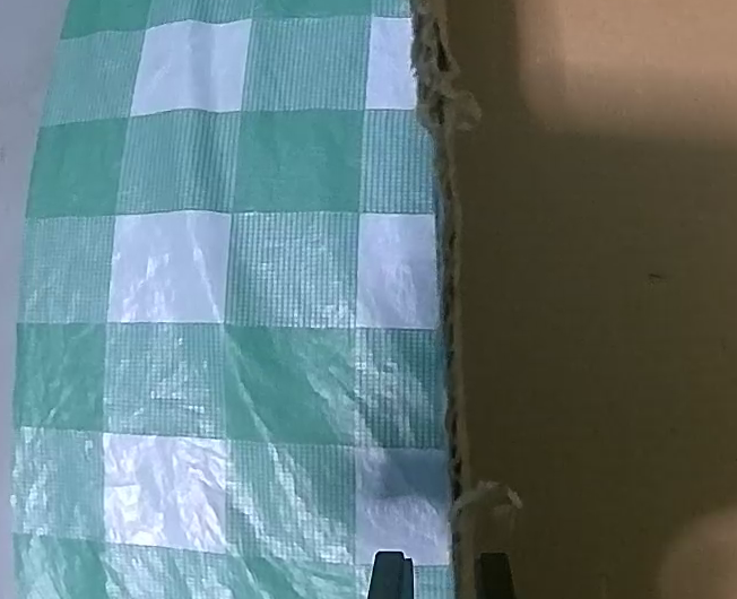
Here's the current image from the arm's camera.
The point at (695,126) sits 17.3cm from the camera.
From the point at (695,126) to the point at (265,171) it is 11.8cm.
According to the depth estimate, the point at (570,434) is 16.4cm from the camera.
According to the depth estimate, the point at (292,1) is 18.9cm from the camera.
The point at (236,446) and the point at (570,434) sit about 8.4cm from each other.
